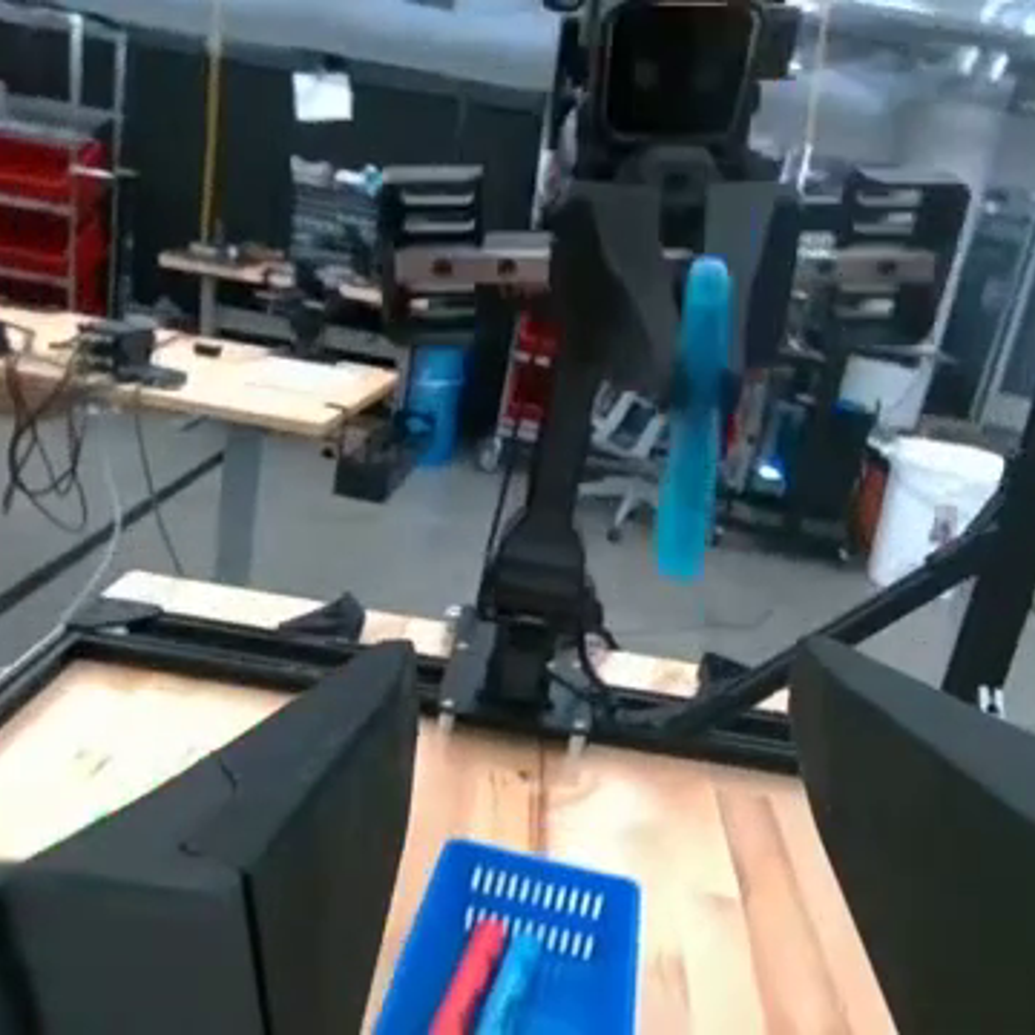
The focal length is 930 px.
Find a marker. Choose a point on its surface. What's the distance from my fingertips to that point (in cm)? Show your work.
Where the fingertips would meet: at (614, 690), depth ≈ 11.0 cm
Marker: at (694, 418), depth ≈ 23.4 cm
Ahead = object depth − fingertip depth = 23.4 − 11.0 = 12.4 cm
Right of the fingertips ≈ 3.2 cm
Down from the fingertips ≈ -4.7 cm
Straight-line distance = √(ahead² + right² + down²) = √(12.4² + 3.2² + (-4.7)²) = 13.6 cm
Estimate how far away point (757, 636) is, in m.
3.187
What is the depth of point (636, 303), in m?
0.252
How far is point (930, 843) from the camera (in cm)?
7.7
